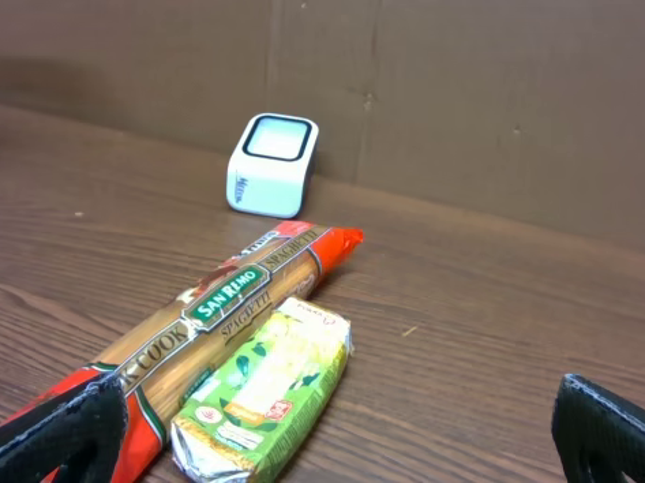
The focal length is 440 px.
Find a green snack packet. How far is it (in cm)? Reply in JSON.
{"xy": [242, 423], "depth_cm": 24.3}
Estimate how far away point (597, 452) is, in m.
0.079
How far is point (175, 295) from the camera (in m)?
0.381
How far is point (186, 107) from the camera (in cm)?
67.9
